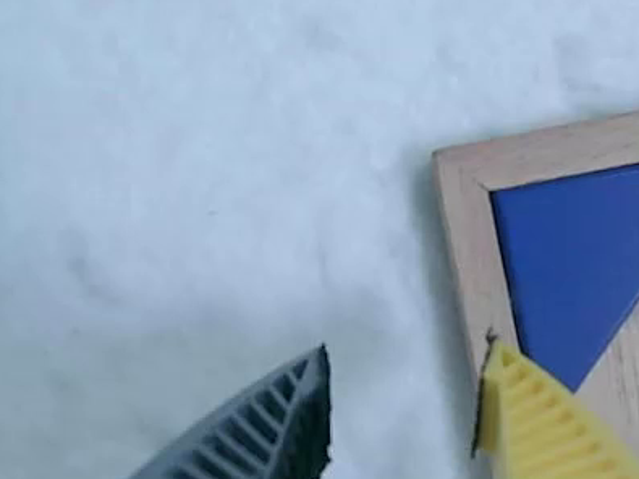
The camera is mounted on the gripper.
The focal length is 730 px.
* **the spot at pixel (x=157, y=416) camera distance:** 0.154 metres
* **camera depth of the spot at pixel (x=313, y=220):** 0.151 metres
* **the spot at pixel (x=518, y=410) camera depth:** 0.111 metres
